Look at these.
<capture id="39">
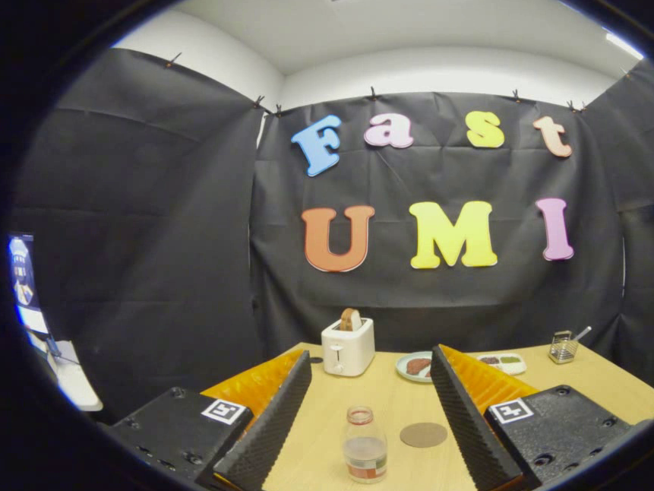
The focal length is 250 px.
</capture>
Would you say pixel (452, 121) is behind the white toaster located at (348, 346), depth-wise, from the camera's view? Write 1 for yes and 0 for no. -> 1
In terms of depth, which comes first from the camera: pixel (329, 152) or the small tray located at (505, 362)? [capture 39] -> The small tray located at (505, 362)
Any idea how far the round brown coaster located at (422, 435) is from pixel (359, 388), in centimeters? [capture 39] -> 23.4 cm
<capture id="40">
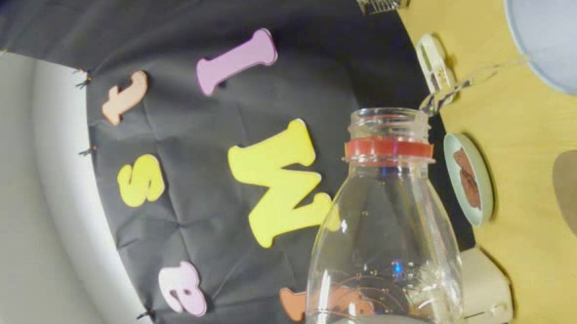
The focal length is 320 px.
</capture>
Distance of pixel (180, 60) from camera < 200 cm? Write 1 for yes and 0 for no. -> 1
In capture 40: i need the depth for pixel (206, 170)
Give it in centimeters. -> 97.2 cm
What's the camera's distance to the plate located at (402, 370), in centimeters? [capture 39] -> 56.8 cm
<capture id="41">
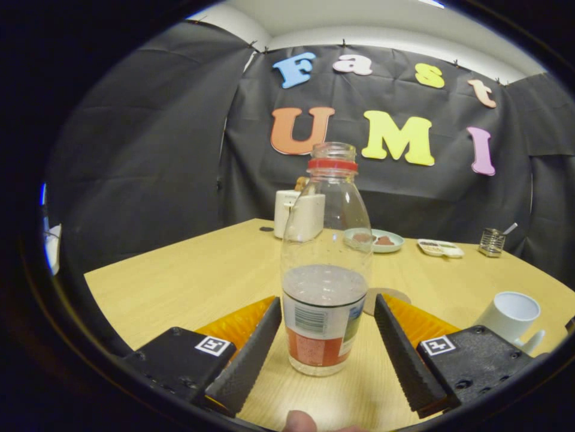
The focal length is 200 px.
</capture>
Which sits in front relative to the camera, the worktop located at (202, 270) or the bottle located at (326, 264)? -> The bottle
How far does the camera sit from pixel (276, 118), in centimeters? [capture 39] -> 121.4 cm
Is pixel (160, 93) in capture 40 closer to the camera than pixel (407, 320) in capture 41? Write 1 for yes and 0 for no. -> 0
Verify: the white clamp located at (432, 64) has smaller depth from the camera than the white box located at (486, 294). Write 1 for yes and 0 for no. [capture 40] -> 0
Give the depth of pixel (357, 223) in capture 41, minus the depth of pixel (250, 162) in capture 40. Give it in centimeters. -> -80.2 cm
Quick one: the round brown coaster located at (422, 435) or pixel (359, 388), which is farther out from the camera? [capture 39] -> Pixel (359, 388)
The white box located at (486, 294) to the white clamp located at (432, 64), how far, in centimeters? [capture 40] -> 47.9 cm
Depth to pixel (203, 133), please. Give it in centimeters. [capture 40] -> 96.9 cm
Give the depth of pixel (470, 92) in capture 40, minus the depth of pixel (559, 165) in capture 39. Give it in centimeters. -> -20.4 cm
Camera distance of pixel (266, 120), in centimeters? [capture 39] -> 121.0 cm
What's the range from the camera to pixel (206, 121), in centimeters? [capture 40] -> 96.2 cm
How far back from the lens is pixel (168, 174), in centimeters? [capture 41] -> 74.7 cm
